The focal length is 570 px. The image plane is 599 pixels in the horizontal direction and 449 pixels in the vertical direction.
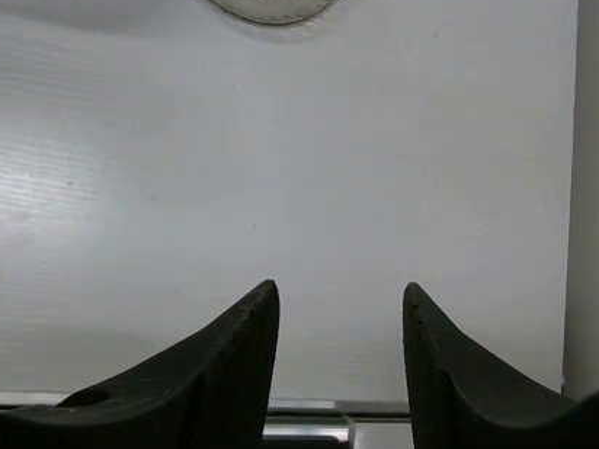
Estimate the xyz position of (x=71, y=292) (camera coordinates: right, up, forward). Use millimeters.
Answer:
(-133, -40, 351)

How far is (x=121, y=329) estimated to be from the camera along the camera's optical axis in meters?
0.354

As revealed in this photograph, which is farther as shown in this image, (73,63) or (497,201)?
(497,201)

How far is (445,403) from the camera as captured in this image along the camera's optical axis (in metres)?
0.073

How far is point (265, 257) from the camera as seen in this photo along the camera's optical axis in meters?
0.371

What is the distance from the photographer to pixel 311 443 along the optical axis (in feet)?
1.189

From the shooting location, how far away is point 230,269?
14.45 inches

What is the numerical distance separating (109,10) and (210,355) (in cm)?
32.2

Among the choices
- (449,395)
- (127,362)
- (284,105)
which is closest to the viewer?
(449,395)

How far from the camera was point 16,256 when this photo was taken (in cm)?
34.7

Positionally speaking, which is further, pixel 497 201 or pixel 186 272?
pixel 497 201

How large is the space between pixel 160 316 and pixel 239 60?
16.9 cm

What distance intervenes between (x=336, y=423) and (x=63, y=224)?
20.8cm

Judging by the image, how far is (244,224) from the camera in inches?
14.56

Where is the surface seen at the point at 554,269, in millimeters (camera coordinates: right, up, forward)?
(189, -34, 406)

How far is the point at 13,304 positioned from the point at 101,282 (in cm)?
4.8

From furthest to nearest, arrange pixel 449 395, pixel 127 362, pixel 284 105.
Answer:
1. pixel 284 105
2. pixel 127 362
3. pixel 449 395

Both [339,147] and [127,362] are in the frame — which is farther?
[339,147]

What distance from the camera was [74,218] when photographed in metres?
0.353

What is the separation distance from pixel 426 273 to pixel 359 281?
48 millimetres

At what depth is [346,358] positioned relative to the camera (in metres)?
0.377

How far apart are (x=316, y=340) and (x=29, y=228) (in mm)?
184

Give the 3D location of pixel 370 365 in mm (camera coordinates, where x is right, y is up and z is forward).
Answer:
(47, -94, 379)
